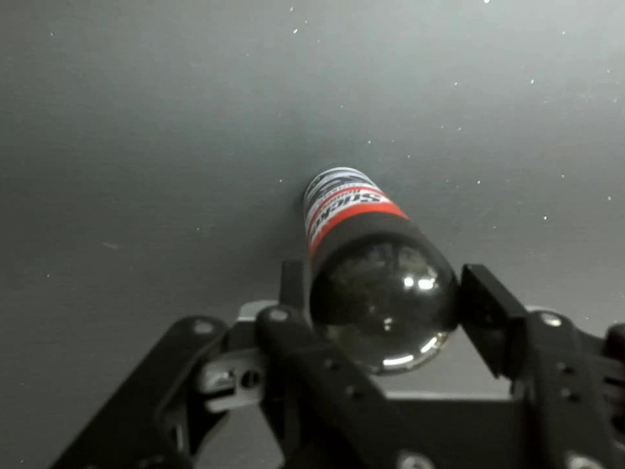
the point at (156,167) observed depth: 32.3 cm
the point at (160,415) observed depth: 8.6 cm
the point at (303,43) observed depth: 30.6 cm
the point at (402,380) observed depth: 38.0 cm
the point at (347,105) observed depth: 31.8 cm
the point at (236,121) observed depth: 31.7 cm
